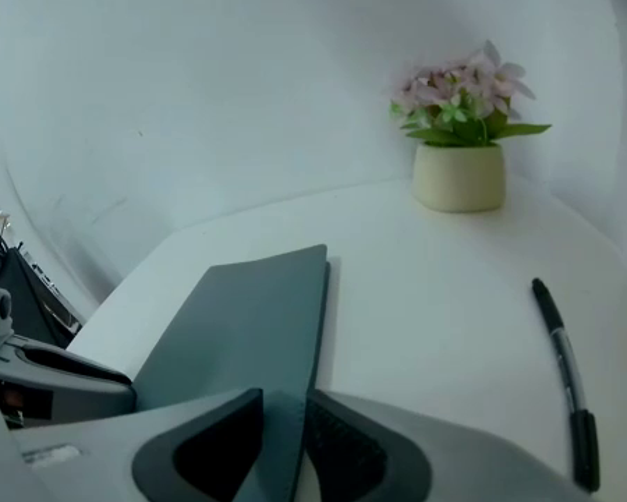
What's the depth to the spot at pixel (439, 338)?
12.3cm
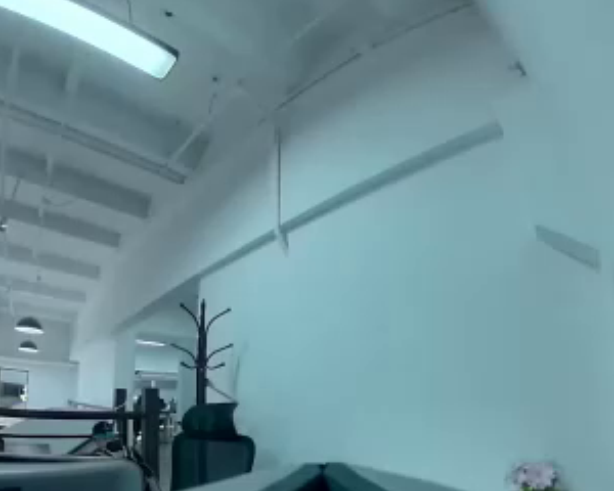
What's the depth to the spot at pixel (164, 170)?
350.7cm
